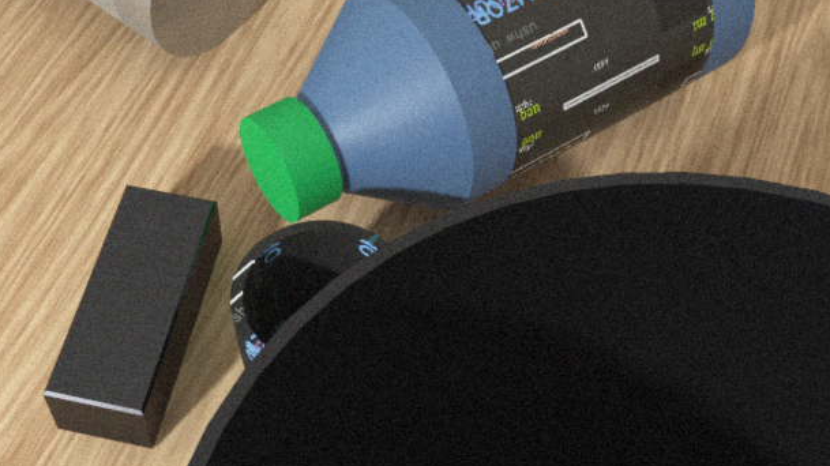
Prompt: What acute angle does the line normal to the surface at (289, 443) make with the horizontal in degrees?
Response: 3°

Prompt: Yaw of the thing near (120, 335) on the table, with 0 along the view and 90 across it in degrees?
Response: 6°

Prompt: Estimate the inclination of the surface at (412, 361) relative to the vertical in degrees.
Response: 4°

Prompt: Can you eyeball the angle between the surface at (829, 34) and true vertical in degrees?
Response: 90°

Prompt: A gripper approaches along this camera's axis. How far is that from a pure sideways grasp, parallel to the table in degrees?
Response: 55°

